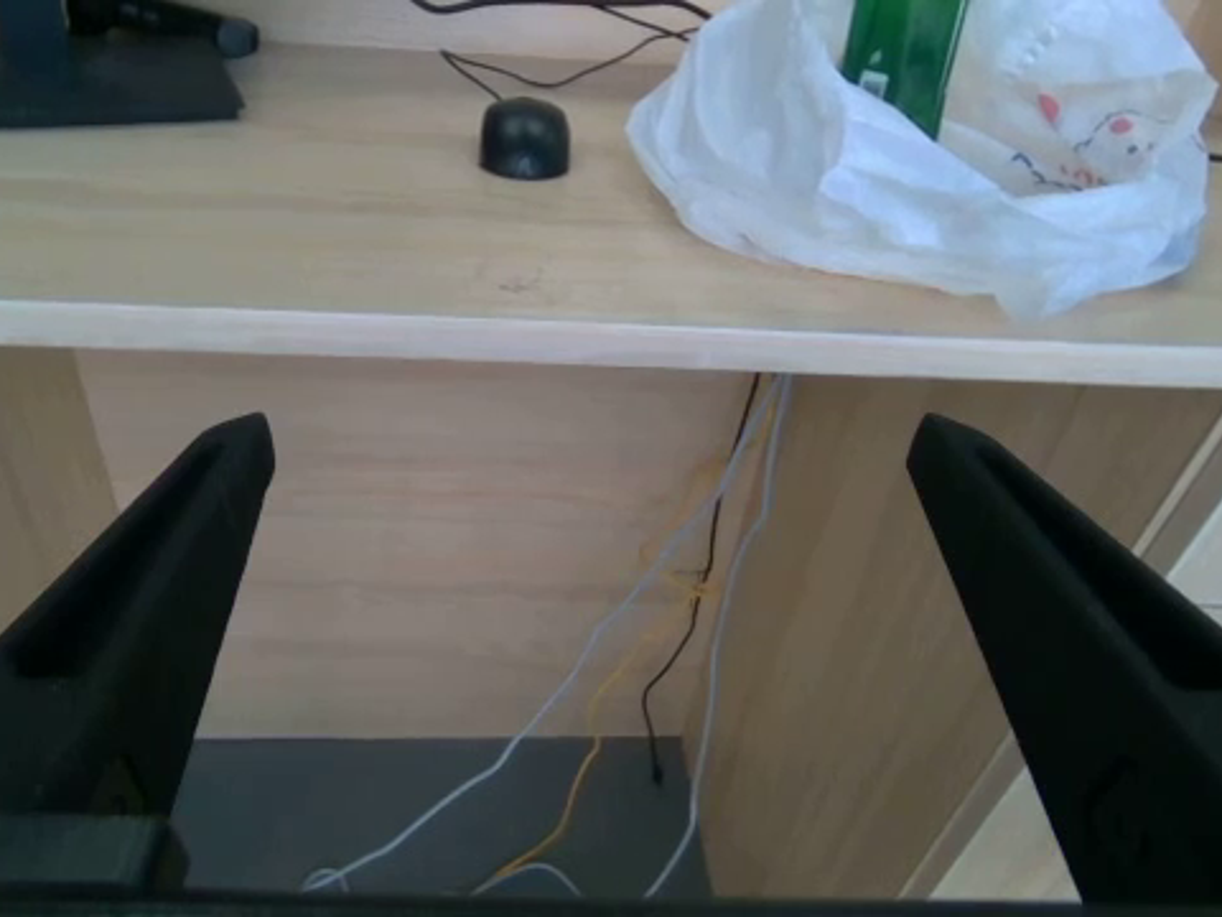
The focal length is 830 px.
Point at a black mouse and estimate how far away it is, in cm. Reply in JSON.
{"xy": [523, 126], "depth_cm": 45.1}
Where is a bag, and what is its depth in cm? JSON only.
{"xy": [920, 207], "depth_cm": 30.2}
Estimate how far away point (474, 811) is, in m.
1.163
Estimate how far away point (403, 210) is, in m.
0.406
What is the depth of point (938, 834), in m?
0.613
